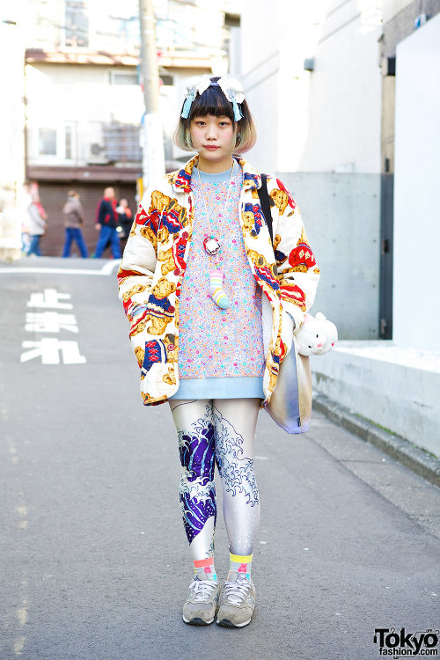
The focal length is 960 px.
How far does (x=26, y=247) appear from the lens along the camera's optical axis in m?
26.0

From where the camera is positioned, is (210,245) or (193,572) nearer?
(210,245)

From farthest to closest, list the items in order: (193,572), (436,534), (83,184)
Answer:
1. (83,184)
2. (436,534)
3. (193,572)

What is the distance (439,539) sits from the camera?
4.79 meters

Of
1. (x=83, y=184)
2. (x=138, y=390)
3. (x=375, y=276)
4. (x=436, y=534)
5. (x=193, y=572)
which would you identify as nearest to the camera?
(x=193, y=572)

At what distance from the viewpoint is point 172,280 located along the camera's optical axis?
11.2 feet

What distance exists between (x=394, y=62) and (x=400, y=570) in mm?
7485

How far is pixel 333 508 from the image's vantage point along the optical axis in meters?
5.32

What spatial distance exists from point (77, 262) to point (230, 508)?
16.5 m

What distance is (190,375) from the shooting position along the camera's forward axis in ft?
11.3

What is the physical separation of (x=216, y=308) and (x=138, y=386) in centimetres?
570

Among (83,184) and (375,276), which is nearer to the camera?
(375,276)

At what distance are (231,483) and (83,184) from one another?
31090 millimetres

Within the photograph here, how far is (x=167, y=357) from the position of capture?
3.39 m

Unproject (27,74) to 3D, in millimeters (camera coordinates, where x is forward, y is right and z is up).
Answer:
(33500, -6688, 8892)

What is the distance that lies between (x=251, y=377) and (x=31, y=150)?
3183cm

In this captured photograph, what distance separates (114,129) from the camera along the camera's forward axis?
33438mm

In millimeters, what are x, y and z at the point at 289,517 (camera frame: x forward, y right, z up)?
(5090, 370, -993)

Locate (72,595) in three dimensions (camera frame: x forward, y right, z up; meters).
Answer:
(3.82, -0.58, -1.05)

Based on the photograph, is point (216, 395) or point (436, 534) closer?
point (216, 395)

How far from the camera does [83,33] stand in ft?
112

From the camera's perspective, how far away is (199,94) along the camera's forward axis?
11.5 feet

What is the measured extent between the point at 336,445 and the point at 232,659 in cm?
387
